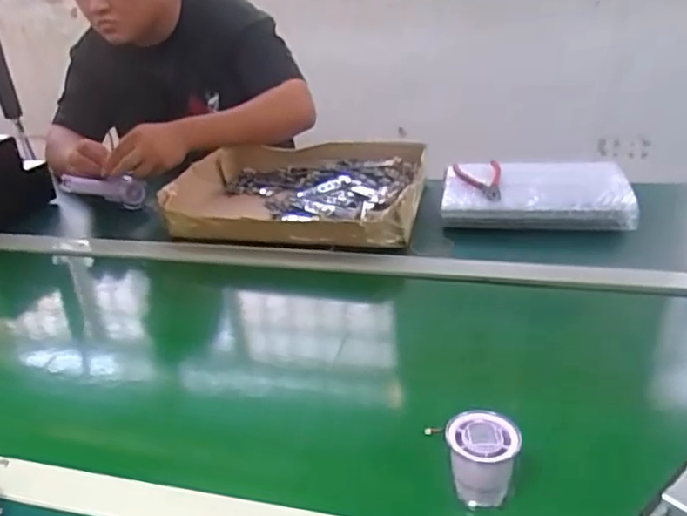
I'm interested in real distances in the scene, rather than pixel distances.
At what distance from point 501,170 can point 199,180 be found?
52.4 cm

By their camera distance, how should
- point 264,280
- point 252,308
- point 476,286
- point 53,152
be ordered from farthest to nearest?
point 252,308 > point 53,152 > point 264,280 > point 476,286

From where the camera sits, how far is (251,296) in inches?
114.41

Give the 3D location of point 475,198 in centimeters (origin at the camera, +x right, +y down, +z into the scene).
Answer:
(19.8, -8.9, 95.1)

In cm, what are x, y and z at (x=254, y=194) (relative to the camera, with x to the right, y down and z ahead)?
(-15.9, -11.3, 111.7)

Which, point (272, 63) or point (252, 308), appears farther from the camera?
point (252, 308)

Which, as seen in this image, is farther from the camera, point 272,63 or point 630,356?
point 272,63

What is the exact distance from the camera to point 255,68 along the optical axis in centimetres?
142.4

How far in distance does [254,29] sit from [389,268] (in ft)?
2.416

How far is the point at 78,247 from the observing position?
102.4 centimetres

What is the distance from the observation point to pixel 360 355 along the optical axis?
8.571 ft

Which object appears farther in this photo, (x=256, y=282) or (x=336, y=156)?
(x=336, y=156)

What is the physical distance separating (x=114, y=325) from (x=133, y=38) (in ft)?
4.818

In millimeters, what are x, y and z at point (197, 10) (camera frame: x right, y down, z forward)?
(-324, -546, 1379)

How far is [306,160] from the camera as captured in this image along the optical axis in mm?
1166

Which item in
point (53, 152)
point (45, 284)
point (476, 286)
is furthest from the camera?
point (53, 152)

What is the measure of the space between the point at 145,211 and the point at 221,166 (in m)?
0.158

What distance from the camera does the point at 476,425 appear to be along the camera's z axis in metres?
0.523

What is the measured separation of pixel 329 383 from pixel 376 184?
149.1cm

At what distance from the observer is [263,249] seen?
0.936 meters

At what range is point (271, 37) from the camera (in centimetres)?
134.3

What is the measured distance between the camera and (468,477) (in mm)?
502

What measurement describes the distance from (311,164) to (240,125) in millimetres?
162
